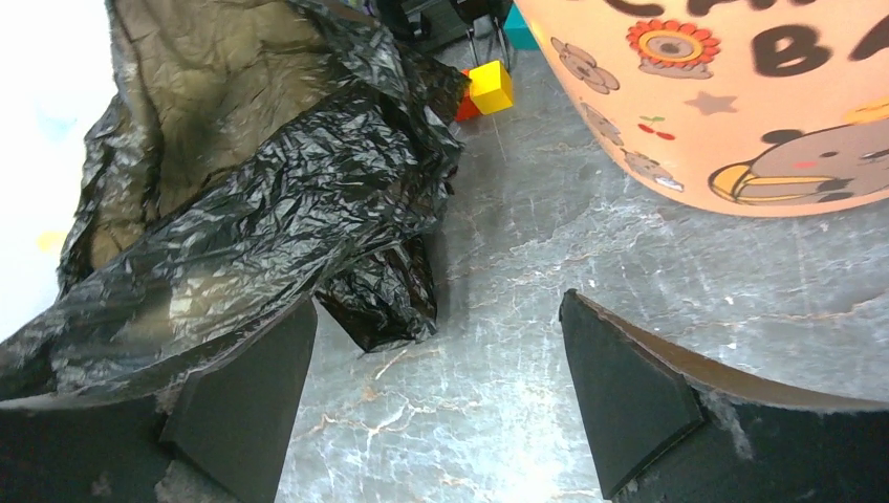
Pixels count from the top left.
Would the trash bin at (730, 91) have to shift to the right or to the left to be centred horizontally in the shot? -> left
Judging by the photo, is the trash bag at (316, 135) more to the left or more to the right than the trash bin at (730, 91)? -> left
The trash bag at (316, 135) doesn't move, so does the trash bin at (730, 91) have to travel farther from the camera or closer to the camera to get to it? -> farther
